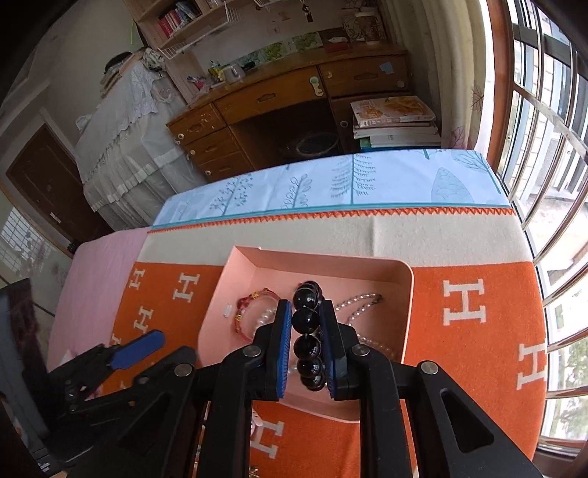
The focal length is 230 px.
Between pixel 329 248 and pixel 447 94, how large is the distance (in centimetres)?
46.3

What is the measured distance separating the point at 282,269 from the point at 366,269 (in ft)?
0.32

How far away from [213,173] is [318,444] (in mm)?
1352

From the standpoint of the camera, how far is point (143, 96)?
2.599ft

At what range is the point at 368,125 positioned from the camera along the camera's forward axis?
0.56 m

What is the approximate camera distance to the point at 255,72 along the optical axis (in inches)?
33.22

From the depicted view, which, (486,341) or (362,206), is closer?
(486,341)

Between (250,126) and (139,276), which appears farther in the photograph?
(250,126)

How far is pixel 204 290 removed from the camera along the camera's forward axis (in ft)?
0.92

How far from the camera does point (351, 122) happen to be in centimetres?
82.2

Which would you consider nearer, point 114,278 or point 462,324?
point 462,324

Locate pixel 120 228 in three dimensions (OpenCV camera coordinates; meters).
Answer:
(-1.770, -0.240, 1.636)

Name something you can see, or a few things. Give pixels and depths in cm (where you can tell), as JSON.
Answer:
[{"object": "pink box", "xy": [406, 313], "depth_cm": 14.9}, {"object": "red cord bracelet", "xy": [247, 300]}, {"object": "black bead bracelet", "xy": [308, 338]}]

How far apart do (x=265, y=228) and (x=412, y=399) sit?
26.9cm

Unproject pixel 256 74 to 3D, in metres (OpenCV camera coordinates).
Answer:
(-0.216, -0.812, 0.772)

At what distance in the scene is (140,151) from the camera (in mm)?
953

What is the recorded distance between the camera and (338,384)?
0.07m

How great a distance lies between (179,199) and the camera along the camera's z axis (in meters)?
0.45
